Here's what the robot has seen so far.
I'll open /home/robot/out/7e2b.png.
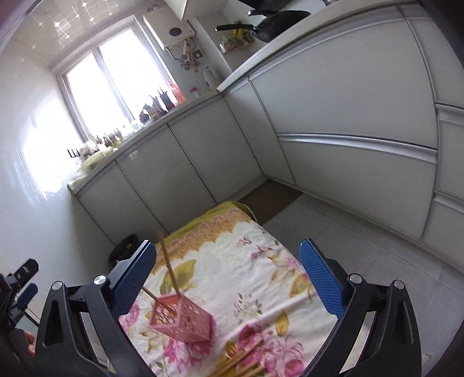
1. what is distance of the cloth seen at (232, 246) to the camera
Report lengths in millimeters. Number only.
482
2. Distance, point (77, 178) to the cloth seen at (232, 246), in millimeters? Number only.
1272
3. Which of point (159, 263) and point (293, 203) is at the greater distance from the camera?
point (293, 203)
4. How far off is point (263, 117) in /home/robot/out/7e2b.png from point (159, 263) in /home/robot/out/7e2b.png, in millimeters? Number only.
805
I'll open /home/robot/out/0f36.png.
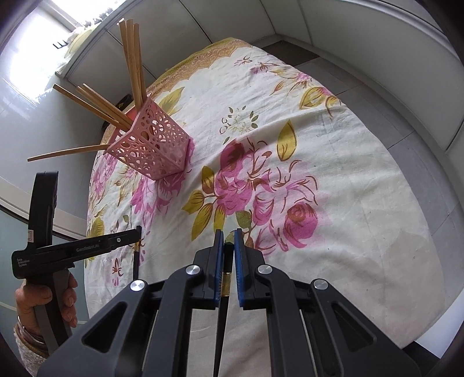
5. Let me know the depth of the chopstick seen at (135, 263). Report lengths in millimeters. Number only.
225
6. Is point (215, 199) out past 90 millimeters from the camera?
Yes
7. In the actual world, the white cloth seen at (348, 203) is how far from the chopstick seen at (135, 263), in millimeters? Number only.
277
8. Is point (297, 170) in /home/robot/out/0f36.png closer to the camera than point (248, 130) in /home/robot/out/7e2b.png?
Yes
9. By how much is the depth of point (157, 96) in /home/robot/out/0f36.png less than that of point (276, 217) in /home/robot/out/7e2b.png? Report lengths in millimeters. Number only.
554
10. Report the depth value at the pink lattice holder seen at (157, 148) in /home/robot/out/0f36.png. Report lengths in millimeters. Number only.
208
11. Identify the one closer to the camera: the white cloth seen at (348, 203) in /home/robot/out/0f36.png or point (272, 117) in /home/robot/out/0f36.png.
white cloth seen at (348, 203) in /home/robot/out/0f36.png
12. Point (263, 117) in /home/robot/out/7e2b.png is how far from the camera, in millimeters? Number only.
837
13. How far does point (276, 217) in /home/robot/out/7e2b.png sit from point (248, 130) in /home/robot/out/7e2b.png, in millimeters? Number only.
562
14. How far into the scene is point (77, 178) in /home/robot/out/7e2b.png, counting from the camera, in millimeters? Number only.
980
